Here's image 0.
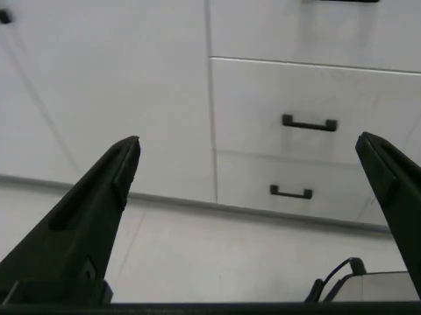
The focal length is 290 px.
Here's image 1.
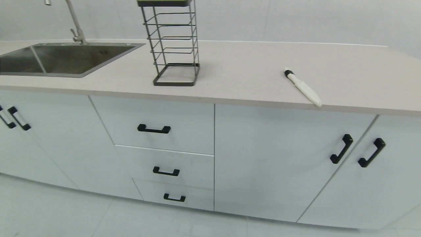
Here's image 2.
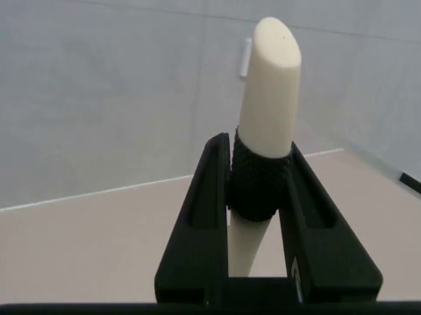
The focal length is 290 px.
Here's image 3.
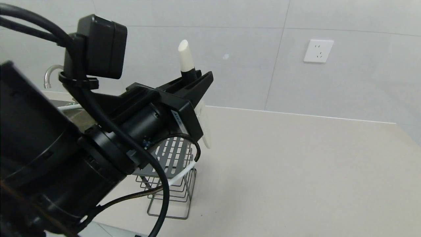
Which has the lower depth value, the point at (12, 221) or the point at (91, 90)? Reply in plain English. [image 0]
The point at (91, 90) is closest.
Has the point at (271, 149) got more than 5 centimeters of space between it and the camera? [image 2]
yes
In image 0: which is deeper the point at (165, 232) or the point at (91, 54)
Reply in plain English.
That's the point at (165, 232).
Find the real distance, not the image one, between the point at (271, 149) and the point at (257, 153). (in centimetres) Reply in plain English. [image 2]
It comes to 0.5 centimeters.
